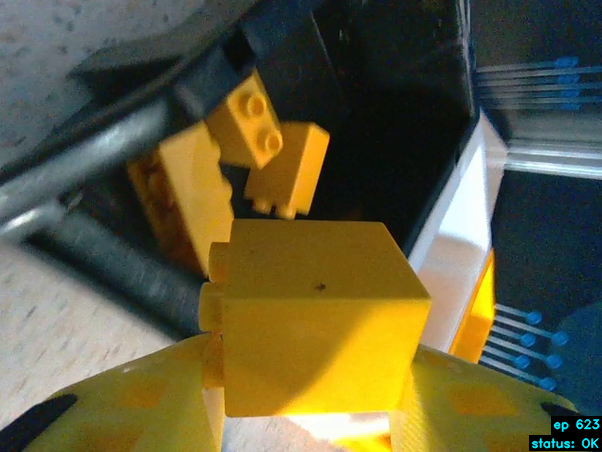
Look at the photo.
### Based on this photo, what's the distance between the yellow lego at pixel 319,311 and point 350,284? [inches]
About 0.4 inches.

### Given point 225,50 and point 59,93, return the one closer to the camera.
Going with point 225,50.

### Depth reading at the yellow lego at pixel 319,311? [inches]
Roughly 2.9 inches from the viewpoint.

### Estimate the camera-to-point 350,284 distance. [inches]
It's 3.0 inches away.

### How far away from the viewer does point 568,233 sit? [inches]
Approximately 21.9 inches.

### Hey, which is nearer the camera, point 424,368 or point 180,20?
Closer: point 424,368

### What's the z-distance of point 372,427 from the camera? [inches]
About 8.6 inches from the camera.

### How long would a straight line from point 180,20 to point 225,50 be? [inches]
Around 3.4 inches.

